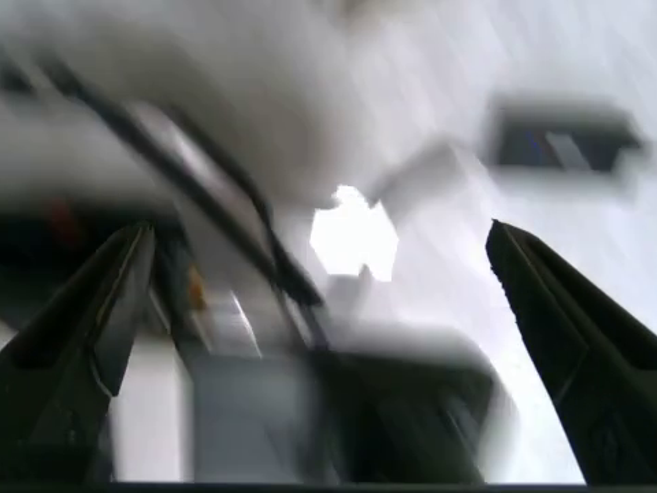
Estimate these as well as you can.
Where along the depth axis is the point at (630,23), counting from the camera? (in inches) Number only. 27.3
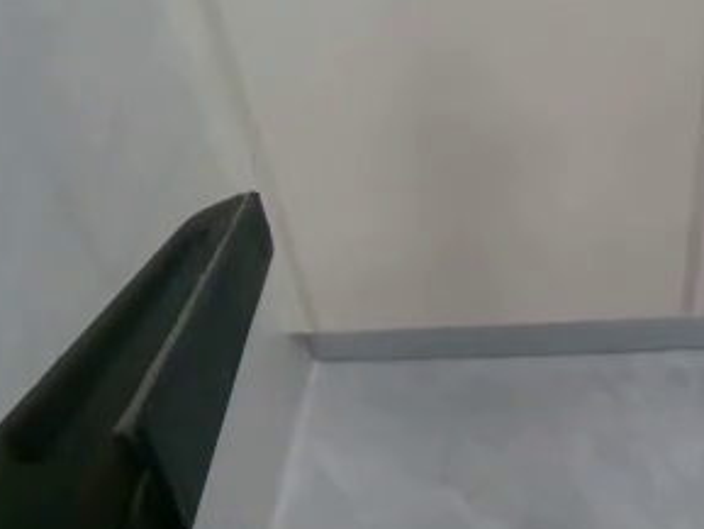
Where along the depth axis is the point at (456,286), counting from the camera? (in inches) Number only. 31.0
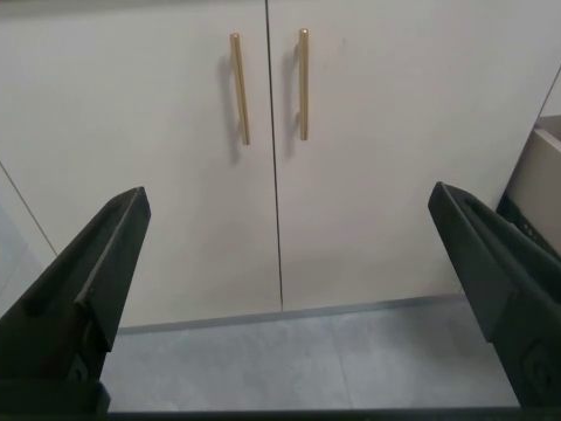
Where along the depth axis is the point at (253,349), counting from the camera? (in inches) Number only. 34.4
